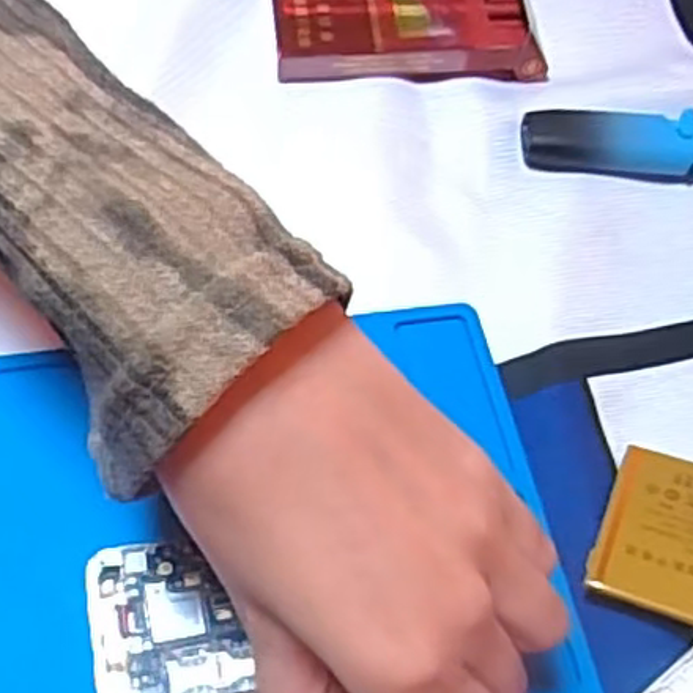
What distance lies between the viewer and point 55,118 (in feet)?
0.692

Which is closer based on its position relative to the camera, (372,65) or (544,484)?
(544,484)

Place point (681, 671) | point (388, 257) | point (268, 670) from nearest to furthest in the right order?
point (268, 670)
point (681, 671)
point (388, 257)

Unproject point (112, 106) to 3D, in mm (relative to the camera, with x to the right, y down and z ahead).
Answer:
(-52, -53, 220)

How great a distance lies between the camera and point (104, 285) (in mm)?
196

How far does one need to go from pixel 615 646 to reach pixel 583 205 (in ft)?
0.528

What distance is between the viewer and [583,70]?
40.6cm

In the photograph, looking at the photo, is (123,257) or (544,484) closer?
(123,257)

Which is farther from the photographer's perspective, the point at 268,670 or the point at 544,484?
the point at 544,484

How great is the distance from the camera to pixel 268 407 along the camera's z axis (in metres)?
0.200

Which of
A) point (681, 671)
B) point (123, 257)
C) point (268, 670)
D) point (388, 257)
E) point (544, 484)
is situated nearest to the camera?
point (123, 257)

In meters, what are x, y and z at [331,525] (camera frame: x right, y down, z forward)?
(-0.003, 0.037, 0.203)

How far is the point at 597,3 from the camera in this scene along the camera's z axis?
1.427ft

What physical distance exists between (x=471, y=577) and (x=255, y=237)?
0.283 ft

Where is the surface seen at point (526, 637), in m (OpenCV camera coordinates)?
(0.043, 0.070, 0.241)

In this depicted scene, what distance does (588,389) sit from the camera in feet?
1.086

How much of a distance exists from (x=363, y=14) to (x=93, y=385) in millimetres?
237

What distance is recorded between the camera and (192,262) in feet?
0.651

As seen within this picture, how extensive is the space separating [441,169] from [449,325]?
0.069 meters

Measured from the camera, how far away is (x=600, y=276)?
0.356 m

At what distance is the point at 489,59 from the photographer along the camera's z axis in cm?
39.1

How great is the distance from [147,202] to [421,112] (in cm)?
20.8

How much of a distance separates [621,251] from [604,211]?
0.018m
